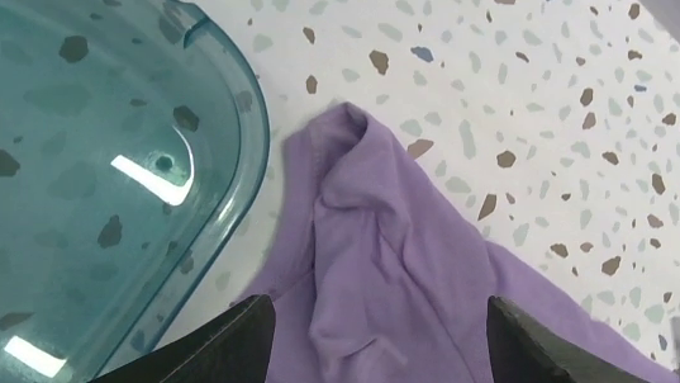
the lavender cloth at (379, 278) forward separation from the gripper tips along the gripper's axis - 129 mm
